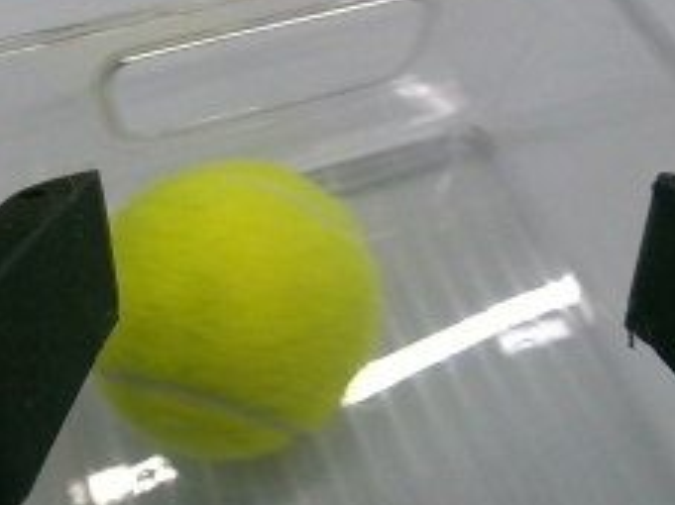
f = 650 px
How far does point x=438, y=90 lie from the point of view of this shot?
22.5 centimeters
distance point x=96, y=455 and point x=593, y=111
19.3 centimeters
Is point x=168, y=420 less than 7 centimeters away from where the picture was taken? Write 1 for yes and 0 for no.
0
